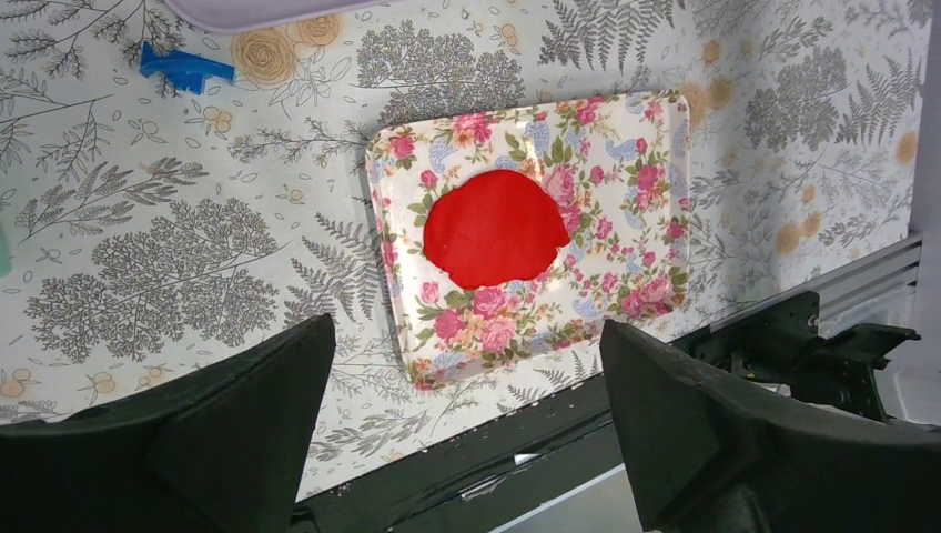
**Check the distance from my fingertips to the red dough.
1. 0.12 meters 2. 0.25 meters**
2.

